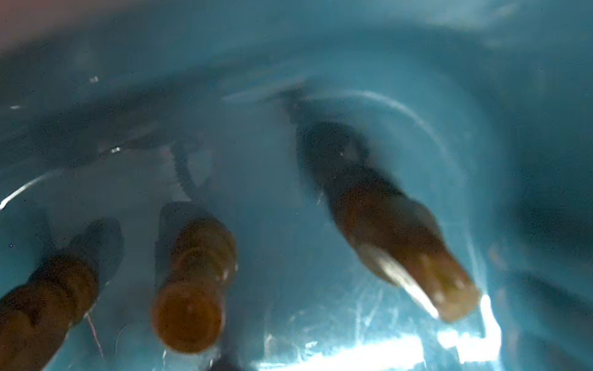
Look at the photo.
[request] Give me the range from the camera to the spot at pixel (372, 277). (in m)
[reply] around 0.105 m
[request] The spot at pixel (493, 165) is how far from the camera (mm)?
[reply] around 99 mm
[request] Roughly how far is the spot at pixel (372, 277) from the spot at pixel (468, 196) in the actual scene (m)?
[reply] around 0.027 m
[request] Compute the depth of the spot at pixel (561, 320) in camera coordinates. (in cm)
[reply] around 10.0 cm
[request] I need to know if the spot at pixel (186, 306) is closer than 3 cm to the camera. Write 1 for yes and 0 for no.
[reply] 0
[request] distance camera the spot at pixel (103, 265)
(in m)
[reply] around 0.097 m
